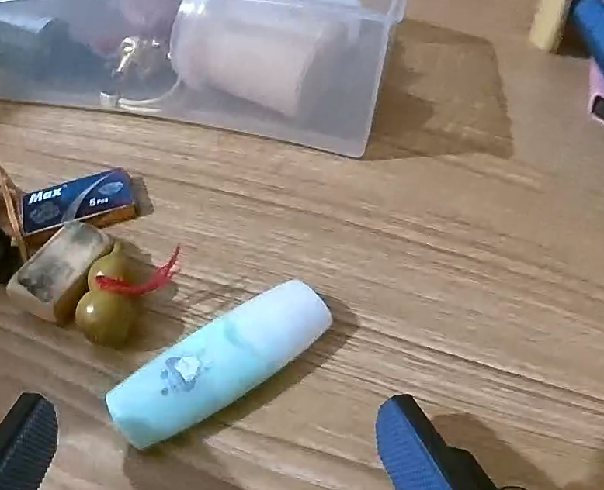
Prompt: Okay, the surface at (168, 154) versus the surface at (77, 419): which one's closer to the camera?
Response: surface at (77, 419)

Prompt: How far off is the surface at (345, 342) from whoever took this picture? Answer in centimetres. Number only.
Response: 15.4

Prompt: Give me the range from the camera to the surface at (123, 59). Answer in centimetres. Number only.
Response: 21.0

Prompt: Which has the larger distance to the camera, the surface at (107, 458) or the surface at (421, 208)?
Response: surface at (421, 208)

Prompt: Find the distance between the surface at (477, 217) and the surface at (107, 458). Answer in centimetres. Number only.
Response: 17.1

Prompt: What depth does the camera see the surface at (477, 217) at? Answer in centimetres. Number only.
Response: 20.0

